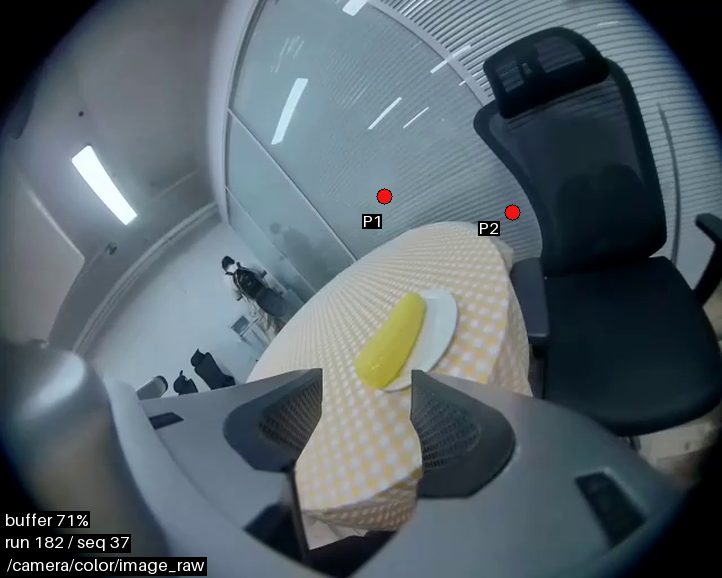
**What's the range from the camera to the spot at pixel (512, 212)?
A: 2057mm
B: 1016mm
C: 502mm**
C

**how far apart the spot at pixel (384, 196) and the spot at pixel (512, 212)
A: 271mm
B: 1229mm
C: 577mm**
C

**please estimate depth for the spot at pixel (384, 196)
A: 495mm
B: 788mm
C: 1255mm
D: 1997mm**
B

